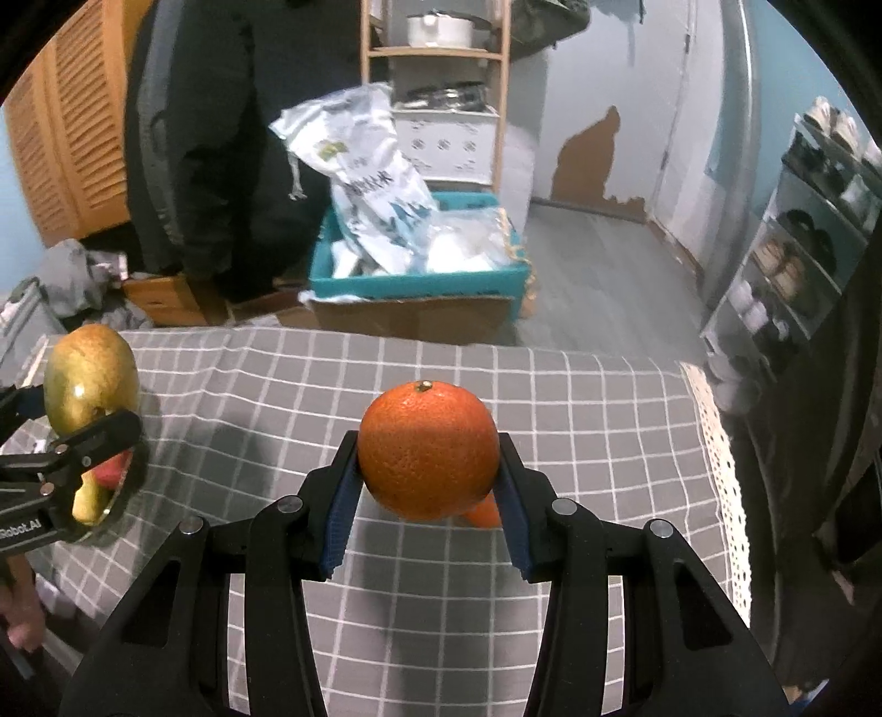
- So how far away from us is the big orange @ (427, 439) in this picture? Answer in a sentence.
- The big orange @ (427, 439) sits about 3.5 inches away.
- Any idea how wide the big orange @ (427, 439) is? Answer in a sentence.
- It's about 1.6 inches across.
